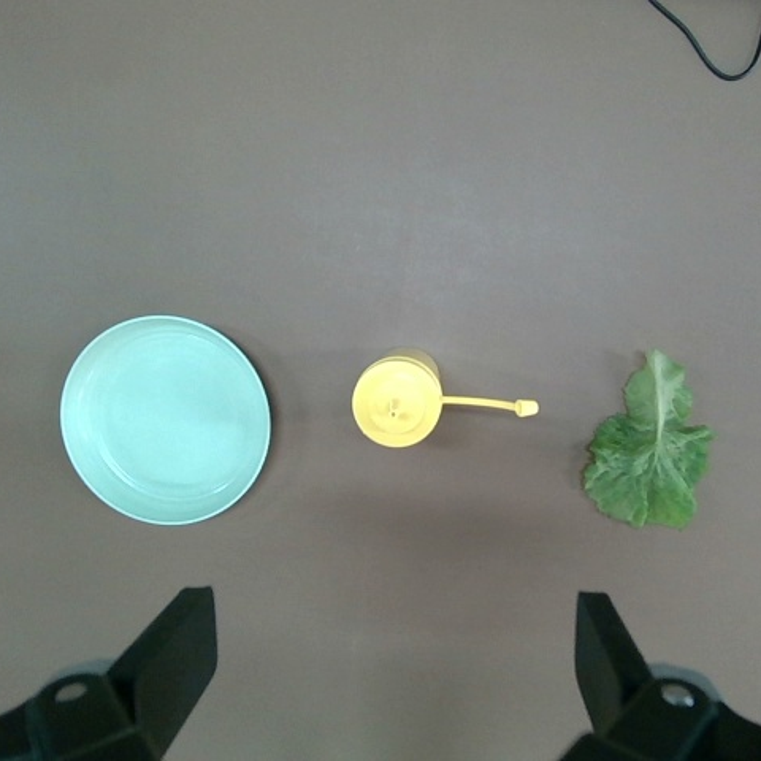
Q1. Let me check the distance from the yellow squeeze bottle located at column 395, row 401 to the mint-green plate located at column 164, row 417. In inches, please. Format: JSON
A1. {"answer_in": 11.6}

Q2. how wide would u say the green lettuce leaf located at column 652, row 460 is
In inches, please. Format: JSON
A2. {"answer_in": 4.2}

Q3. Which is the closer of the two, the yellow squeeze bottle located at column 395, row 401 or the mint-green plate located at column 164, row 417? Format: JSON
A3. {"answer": "yellow squeeze bottle"}

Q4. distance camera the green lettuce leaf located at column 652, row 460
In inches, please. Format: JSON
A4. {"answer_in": 22.6}

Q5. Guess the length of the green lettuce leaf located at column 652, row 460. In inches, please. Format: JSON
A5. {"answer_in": 6.4}

